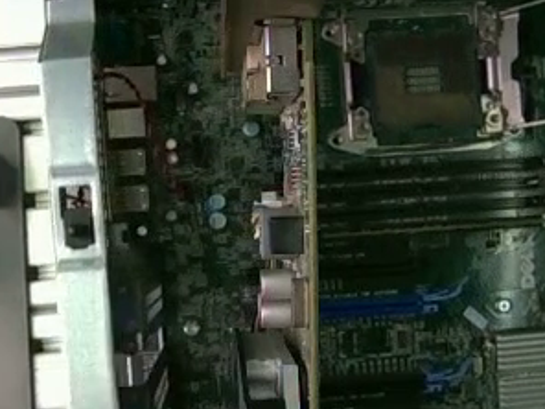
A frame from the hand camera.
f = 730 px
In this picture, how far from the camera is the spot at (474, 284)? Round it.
0.39 m.

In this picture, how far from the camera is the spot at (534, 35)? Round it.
0.40 m.

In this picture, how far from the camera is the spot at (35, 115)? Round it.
0.39 m.

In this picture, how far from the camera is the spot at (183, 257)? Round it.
0.38 m.

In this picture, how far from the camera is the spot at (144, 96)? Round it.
0.35 m.

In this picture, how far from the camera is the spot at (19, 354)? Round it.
0.38 m.

